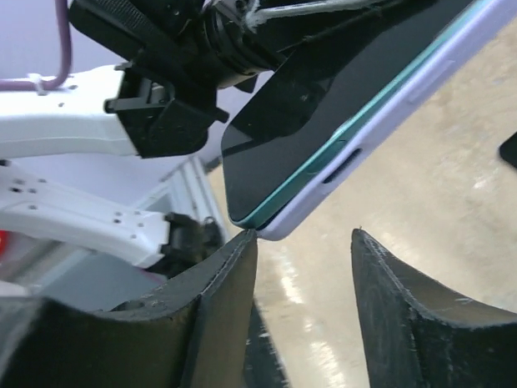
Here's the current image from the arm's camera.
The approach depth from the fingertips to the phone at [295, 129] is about 1.4 inches.
